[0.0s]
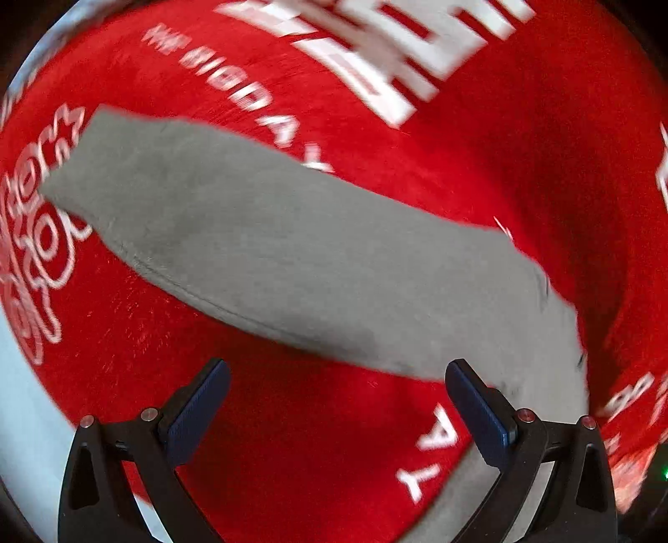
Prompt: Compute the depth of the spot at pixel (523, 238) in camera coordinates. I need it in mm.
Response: Around 262 mm.

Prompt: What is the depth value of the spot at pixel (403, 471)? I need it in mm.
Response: Around 132 mm.

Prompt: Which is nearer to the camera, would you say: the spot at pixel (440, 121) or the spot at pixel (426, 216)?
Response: The spot at pixel (426, 216).

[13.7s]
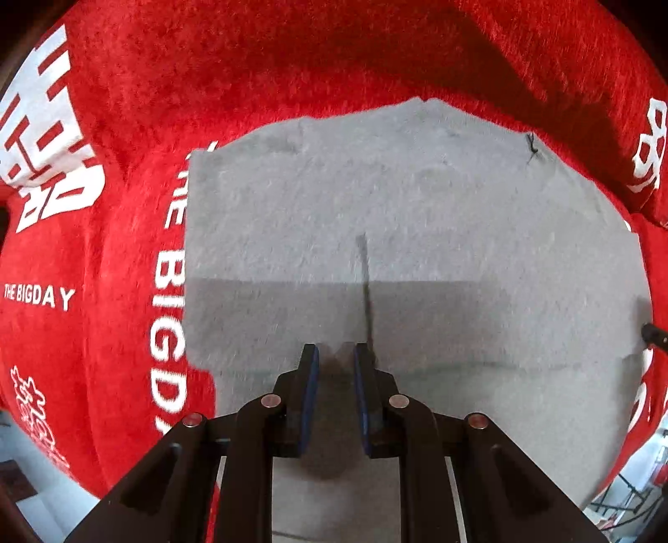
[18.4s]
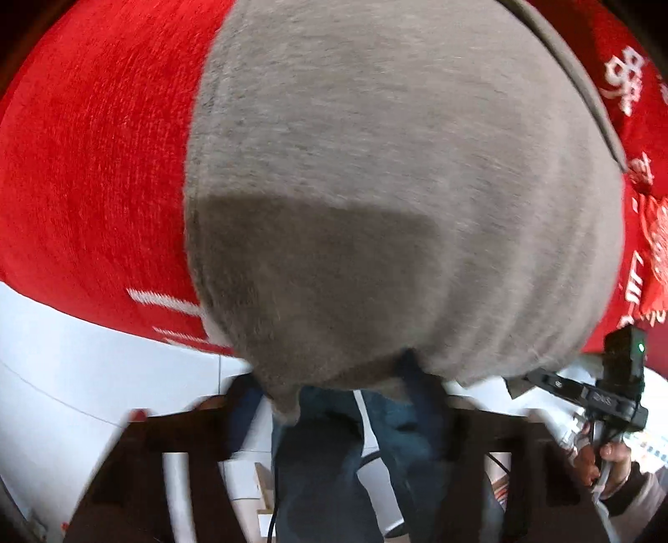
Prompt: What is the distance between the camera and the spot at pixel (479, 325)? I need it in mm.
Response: Around 95 mm.

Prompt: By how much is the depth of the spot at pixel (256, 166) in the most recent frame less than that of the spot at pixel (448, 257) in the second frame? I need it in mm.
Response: 88 mm.

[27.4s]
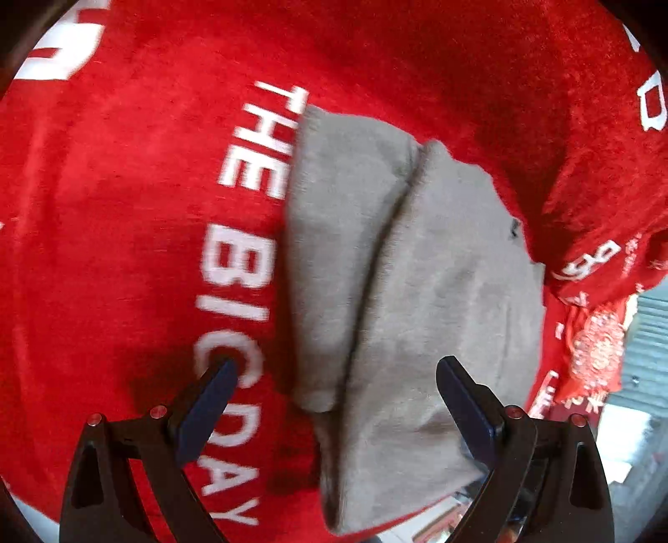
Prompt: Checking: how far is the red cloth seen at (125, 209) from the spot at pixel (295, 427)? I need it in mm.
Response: Around 149 mm.

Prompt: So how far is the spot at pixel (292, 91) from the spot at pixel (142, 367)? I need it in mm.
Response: Around 180 mm.

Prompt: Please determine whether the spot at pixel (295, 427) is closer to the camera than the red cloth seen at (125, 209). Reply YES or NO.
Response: NO.

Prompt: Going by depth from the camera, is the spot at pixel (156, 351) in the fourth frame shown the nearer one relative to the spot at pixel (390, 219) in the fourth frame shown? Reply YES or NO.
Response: YES.

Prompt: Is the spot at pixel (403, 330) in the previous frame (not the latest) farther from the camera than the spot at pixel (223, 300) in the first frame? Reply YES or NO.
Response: NO.

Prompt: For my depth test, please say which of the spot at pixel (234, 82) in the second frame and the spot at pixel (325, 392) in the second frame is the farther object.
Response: The spot at pixel (234, 82) in the second frame.

